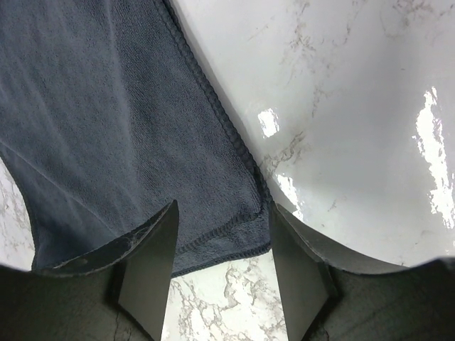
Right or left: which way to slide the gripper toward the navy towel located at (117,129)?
The navy towel located at (117,129)? left.
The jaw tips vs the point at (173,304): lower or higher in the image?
The jaw tips are higher in the image.
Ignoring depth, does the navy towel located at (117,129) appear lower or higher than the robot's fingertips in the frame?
In the frame, the navy towel located at (117,129) appears higher than the robot's fingertips.
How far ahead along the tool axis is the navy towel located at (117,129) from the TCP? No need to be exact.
Approximately 8 centimetres.
